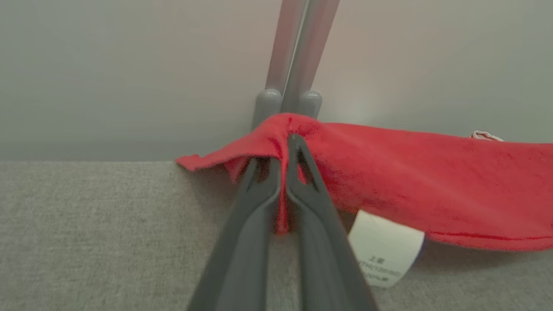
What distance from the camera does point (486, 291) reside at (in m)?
0.14

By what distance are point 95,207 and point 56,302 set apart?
39mm

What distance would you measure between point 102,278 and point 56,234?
0.03 metres

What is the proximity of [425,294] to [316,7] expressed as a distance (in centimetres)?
37.2

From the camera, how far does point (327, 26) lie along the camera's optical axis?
1.406ft

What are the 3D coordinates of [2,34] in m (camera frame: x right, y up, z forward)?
(-0.322, 0.141, 0.347)

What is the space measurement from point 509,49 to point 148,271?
0.62m

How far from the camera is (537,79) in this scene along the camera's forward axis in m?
0.55

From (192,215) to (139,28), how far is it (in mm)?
339

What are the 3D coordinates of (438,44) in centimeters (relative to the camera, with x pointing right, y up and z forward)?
(24.8, 17.0, 47.1)

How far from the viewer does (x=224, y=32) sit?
16.13 inches

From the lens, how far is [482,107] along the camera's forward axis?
59.3 cm

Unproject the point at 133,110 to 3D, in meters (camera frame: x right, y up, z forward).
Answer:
(-0.206, 0.065, 0.449)

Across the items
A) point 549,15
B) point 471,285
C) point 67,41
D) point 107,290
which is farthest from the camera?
point 549,15

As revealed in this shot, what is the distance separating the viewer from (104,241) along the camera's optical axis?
0.406 ft

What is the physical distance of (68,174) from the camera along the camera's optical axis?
14.4cm

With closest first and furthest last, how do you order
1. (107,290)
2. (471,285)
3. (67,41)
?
(107,290) → (471,285) → (67,41)

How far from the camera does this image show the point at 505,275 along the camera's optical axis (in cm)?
14.7

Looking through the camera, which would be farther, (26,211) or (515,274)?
(515,274)

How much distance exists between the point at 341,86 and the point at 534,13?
1.032ft

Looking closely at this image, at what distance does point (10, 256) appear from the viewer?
0.369ft

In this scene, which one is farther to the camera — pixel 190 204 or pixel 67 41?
pixel 67 41

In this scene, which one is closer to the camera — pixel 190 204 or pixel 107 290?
pixel 107 290
